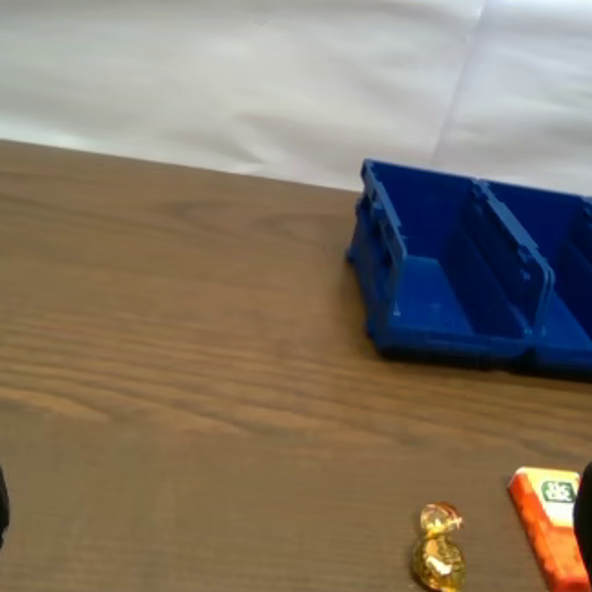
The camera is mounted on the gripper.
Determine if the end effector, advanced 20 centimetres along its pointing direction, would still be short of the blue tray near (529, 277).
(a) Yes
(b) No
a
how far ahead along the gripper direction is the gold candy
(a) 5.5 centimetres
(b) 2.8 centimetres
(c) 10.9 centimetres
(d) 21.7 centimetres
c
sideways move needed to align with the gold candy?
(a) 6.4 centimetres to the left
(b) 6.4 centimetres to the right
b
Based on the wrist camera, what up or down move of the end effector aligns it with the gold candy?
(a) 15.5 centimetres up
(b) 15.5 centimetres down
b
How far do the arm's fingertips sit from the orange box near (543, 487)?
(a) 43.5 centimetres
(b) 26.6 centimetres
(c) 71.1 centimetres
b
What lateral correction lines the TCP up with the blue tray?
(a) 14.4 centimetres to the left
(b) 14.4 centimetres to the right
b
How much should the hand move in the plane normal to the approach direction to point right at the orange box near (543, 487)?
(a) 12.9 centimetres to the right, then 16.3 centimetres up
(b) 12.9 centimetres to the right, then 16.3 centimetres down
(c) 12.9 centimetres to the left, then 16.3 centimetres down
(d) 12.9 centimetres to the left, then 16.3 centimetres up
b
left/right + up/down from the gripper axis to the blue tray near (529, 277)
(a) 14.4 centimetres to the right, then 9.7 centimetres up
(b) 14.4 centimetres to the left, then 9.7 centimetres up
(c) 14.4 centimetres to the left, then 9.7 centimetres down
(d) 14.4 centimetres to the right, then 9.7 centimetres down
d
